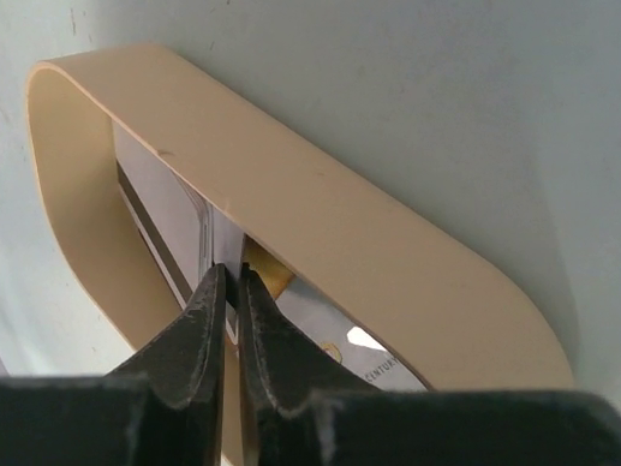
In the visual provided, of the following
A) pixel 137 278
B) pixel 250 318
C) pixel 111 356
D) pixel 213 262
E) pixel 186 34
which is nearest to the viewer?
pixel 250 318

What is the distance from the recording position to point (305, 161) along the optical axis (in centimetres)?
12.9

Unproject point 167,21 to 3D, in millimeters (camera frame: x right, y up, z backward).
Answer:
(-49, 72, -168)

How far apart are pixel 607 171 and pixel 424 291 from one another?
3.9 centimetres

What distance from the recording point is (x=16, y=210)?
0.396 m

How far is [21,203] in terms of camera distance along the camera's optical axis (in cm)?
37.6

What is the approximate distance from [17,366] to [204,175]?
0.792 meters

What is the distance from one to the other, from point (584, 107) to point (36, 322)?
544 millimetres

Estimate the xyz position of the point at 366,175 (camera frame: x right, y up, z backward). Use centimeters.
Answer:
(1.4, 1.5, -14.0)

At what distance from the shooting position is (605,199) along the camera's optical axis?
10.5cm

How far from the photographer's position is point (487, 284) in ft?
0.372

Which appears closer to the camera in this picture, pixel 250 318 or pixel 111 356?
pixel 250 318

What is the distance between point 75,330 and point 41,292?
62 millimetres

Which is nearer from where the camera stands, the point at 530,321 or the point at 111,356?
the point at 530,321

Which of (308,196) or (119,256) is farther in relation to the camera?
(119,256)

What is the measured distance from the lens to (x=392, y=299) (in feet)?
0.335

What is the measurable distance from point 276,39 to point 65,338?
399 mm

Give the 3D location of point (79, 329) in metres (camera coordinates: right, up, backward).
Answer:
(-0.186, -0.078, -0.397)

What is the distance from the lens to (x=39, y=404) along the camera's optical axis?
0.099 ft

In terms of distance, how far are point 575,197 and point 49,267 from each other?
0.387 metres

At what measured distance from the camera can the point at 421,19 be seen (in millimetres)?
113

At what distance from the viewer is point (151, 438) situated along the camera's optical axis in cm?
3.3

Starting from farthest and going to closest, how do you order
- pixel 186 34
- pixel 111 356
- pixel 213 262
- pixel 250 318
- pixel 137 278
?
pixel 111 356
pixel 137 278
pixel 186 34
pixel 213 262
pixel 250 318
